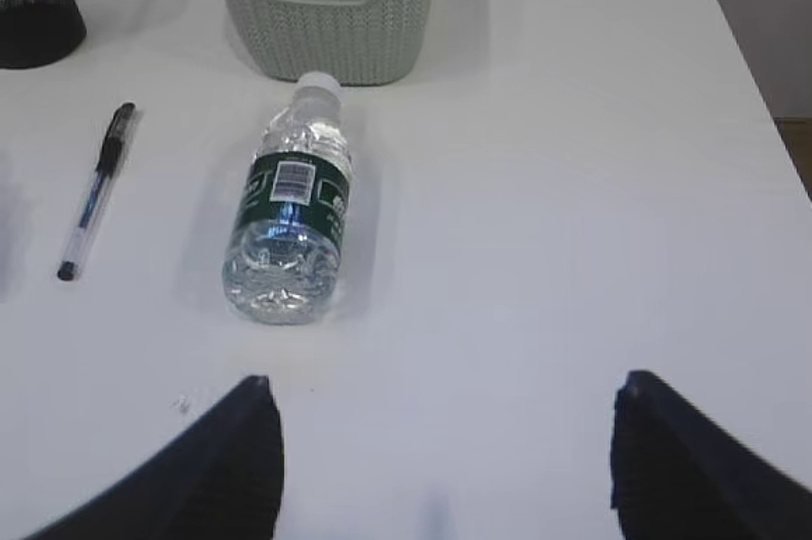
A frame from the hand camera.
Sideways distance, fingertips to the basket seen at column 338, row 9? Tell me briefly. Close to 2.5 inches left.
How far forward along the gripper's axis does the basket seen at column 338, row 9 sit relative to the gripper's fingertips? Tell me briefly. 15.2 inches.
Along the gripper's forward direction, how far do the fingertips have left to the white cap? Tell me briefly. It's 14.5 inches.
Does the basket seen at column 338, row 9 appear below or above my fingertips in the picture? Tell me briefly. In the picture, the basket seen at column 338, row 9 is above the fingertips.
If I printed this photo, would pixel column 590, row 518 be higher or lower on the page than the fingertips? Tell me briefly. Pixel column 590, row 518 is lower in the photo.
